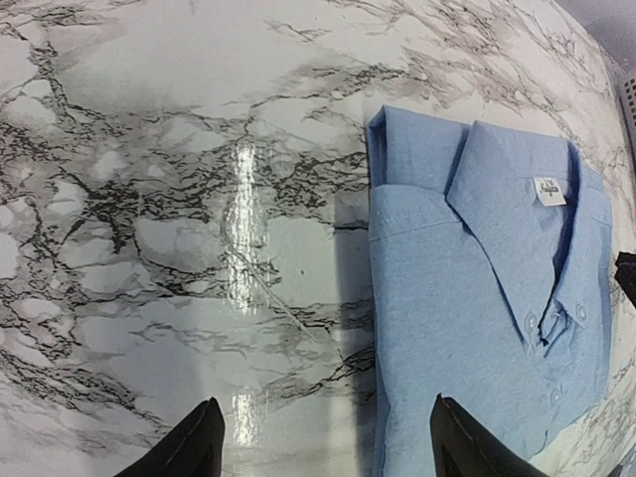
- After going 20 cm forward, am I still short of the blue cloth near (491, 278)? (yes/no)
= No
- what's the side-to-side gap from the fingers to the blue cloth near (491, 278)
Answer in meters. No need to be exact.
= right by 0.08
